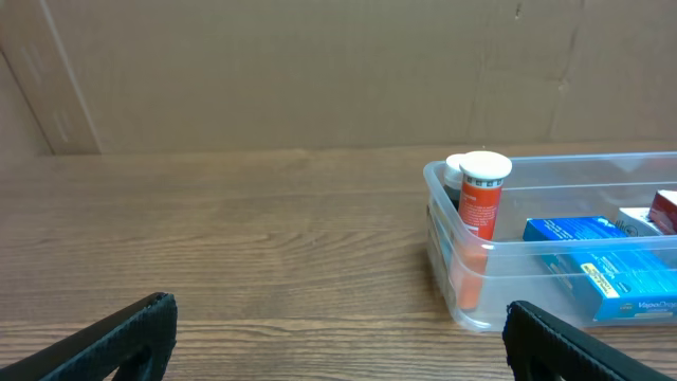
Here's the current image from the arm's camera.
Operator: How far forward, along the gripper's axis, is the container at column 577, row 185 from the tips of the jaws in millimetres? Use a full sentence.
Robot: Along where the gripper points, the separation between its tips and the container at column 577, row 185 is 245 mm.
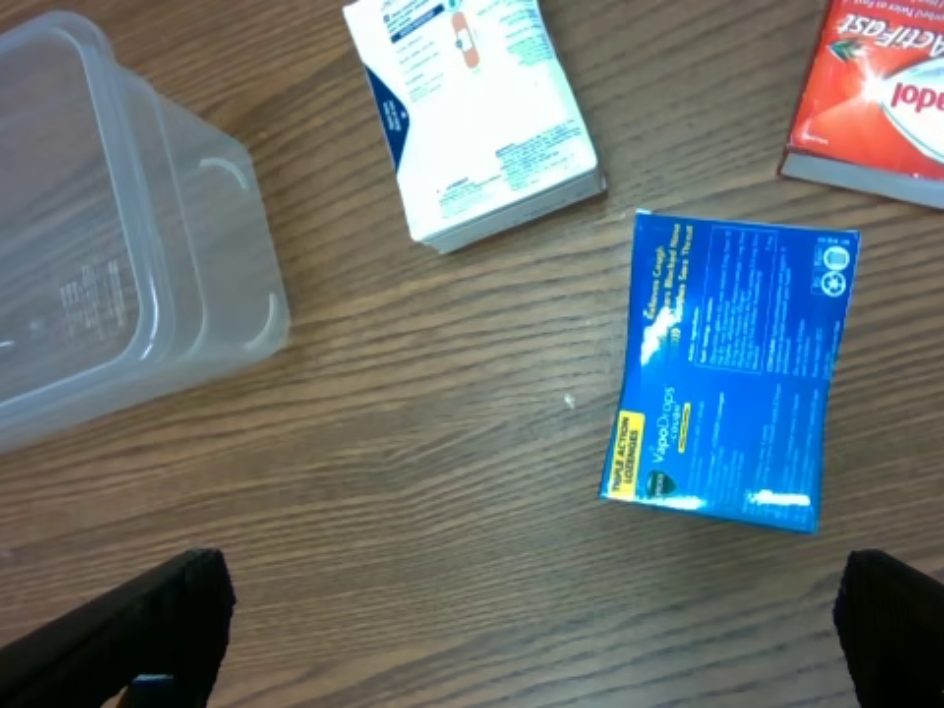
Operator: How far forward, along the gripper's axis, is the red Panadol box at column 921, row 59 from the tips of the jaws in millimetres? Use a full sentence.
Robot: Along where the gripper points, the separation between its tips and the red Panadol box at column 921, row 59 is 176 mm.
